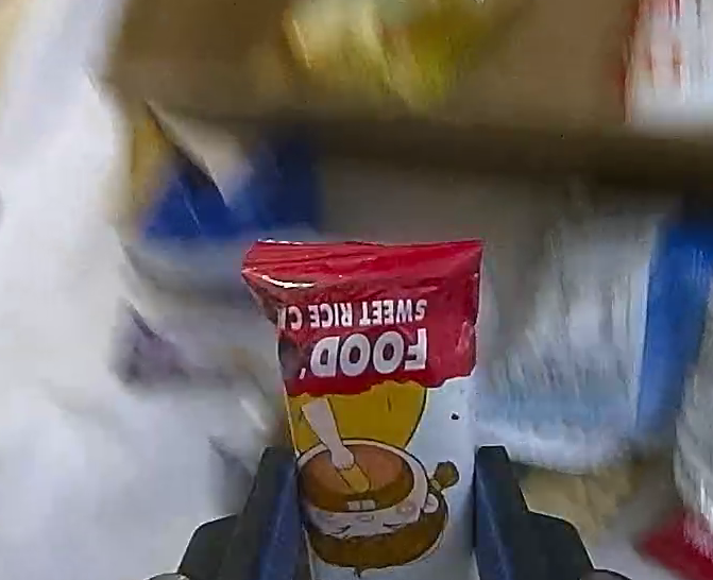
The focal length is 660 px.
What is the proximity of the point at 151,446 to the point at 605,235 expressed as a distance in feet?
0.609

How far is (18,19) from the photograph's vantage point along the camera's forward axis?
157.9 centimetres

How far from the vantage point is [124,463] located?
24.9 centimetres

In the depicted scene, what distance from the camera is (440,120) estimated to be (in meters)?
0.154

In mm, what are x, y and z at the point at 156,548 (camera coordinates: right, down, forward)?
(-77, 98, 228)

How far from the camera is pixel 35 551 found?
9.79 inches

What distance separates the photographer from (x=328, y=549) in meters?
0.112

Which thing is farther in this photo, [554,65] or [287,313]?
[554,65]

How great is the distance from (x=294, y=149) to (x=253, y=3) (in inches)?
4.17

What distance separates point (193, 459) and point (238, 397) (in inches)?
1.17

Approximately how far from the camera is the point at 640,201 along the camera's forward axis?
0.173m

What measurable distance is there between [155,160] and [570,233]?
0.501ft

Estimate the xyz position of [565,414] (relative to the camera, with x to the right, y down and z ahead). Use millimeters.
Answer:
(52, 31, 155)

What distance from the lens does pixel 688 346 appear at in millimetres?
141

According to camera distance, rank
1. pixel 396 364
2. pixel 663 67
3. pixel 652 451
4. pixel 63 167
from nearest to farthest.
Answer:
pixel 396 364 → pixel 652 451 → pixel 663 67 → pixel 63 167

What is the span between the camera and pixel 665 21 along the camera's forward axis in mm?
186

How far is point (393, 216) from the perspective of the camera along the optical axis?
9.47 inches

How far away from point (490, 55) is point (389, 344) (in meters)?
0.176

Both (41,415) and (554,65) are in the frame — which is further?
(41,415)

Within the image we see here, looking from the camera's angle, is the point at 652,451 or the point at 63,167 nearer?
the point at 652,451

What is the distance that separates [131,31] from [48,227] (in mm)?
144

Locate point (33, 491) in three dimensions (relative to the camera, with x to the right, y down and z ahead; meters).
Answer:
(-0.148, 0.090, 0.262)

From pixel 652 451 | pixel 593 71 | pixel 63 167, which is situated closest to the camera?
pixel 652 451
